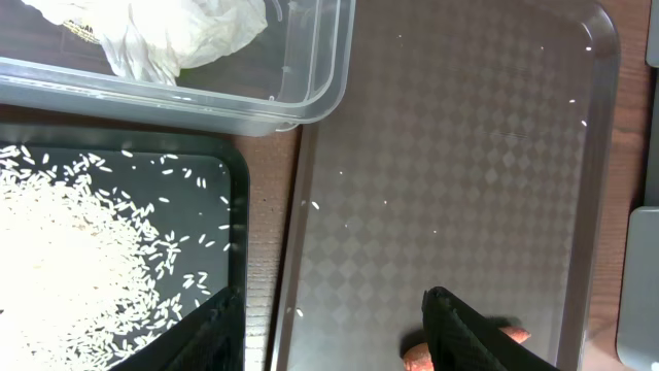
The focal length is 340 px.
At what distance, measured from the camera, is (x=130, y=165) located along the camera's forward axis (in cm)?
21.1

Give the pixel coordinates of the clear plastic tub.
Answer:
[320, 83]

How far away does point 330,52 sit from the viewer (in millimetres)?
142

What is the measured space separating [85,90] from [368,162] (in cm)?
18.5

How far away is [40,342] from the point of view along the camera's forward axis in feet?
0.65

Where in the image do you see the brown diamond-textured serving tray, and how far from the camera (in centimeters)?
[464,155], 28.8 centimeters

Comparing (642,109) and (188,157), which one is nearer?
(188,157)

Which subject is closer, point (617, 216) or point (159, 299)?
point (159, 299)

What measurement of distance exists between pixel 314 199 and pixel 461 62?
0.566 ft

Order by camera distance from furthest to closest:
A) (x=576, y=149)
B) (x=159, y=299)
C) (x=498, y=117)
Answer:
(x=576, y=149)
(x=498, y=117)
(x=159, y=299)

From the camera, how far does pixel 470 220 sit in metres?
0.29

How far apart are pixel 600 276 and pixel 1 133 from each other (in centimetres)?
51.2

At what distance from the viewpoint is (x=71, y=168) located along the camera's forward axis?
20.1cm

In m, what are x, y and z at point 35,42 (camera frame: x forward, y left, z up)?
(0.193, 0.173, 0.083)

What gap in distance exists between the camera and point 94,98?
0.408 feet

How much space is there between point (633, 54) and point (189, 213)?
461 millimetres

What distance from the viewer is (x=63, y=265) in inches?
7.91

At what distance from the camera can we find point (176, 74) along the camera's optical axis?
178 mm

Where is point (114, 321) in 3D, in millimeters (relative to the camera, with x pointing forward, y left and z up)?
(210, 138, -86)
